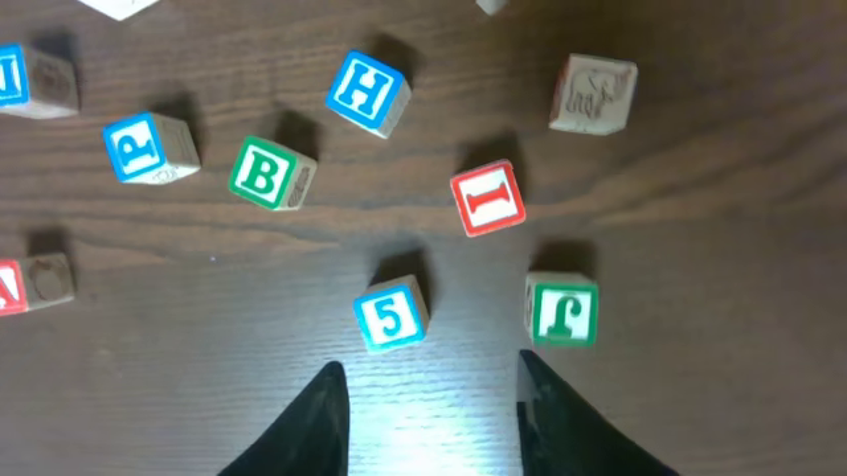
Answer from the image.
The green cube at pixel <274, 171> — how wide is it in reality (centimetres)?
3.7cm
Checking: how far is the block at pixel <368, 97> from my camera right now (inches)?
8.1in
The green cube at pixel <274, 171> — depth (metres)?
0.214m
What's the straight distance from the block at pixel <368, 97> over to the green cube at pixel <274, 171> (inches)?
2.3in
